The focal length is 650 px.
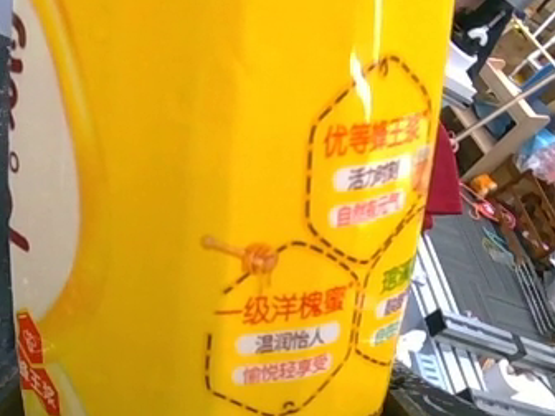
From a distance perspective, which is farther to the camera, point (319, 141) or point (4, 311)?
point (4, 311)

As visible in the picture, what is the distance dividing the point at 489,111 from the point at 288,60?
367.1cm

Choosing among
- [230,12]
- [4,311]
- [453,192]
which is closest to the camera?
[230,12]

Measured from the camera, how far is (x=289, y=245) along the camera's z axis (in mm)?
74

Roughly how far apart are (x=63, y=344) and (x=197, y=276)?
0.073 ft

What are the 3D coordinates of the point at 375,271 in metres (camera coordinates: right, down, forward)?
(0.012, 0.008, 0.082)

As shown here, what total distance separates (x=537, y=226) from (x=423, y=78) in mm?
3667

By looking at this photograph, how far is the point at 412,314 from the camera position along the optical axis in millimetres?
820

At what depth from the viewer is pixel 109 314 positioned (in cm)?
7.5

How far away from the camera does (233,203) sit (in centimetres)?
7.0

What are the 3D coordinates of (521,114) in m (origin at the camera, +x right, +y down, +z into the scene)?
(1.212, -0.460, 3.423)

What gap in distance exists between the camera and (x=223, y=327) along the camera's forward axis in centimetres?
7.4

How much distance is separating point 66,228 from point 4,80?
2.086 ft

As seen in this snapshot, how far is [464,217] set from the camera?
3.301 meters

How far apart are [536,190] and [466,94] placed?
2.253 metres

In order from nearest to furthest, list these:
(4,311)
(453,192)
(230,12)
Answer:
(230,12)
(4,311)
(453,192)

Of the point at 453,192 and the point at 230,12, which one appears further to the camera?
the point at 453,192

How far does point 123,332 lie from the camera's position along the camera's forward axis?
7.5 centimetres

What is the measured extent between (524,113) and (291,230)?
141.08 inches

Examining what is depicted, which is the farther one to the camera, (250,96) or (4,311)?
(4,311)

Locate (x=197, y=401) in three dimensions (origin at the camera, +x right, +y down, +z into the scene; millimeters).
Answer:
(-10, 24, 77)

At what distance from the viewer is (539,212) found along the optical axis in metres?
3.494

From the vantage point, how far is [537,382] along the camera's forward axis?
2.941 ft
